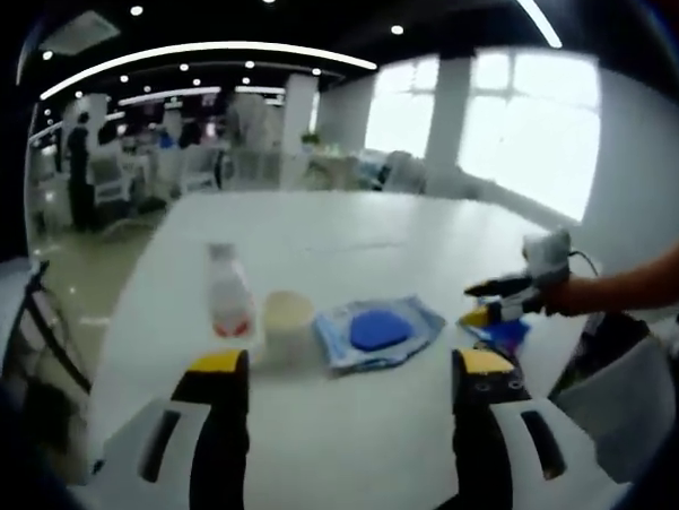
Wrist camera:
Between the surface at (411, 206) and the surface at (375, 93), how far is it? A rough figure will do.

~4.2 meters

Please identify which of the surface at (481, 150) and the surface at (202, 291) is nearest the camera.

the surface at (202, 291)

I need the actual distance from the surface at (202, 291) to the surface at (423, 130), not the on-screen one. A rough figure will do.

~3.8 meters

Quick one: depth of the surface at (423, 130)? A rough figure will do.

~3.2 meters

